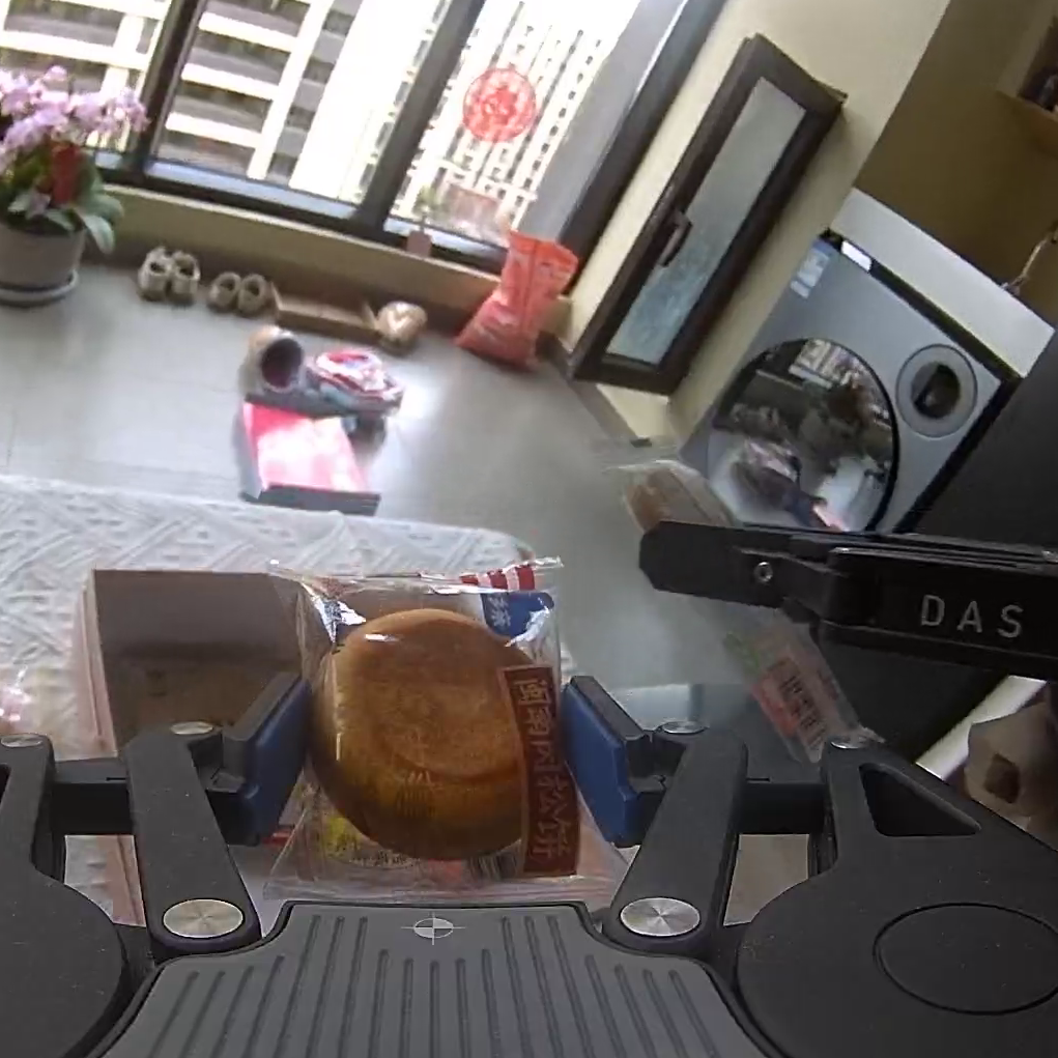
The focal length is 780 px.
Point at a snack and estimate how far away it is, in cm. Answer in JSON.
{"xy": [413, 745], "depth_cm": 11.7}
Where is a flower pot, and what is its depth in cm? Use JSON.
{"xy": [16, 259], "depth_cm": 148.4}
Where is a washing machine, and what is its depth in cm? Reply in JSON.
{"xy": [885, 356], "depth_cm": 142.1}
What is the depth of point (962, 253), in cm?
165.3
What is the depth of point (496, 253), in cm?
237.3
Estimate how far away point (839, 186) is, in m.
1.556
